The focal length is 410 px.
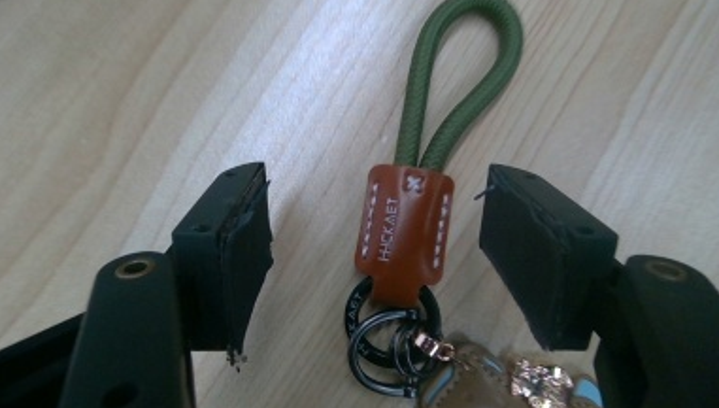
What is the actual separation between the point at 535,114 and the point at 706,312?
86 millimetres

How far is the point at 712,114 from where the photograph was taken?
139mm

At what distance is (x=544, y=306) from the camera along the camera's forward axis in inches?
3.27

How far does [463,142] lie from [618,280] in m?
0.069

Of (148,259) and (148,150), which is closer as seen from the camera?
(148,259)

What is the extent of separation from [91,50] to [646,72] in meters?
0.184

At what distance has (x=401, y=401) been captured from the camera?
0.124 metres

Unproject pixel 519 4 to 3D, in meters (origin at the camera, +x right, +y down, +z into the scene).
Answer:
(0.054, -0.068, 0.139)

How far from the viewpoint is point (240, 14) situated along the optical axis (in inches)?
5.22

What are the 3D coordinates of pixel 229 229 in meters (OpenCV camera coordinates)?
(-0.025, 0.005, 0.079)

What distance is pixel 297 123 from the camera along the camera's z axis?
0.131 m

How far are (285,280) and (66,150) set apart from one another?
0.080 m

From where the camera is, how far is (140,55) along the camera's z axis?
129mm

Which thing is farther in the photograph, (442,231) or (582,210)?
(442,231)

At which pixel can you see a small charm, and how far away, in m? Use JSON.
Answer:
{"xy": [502, 390], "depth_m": 0.121}

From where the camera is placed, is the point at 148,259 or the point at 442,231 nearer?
the point at 148,259

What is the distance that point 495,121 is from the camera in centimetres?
13.4

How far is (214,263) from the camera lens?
7.4cm
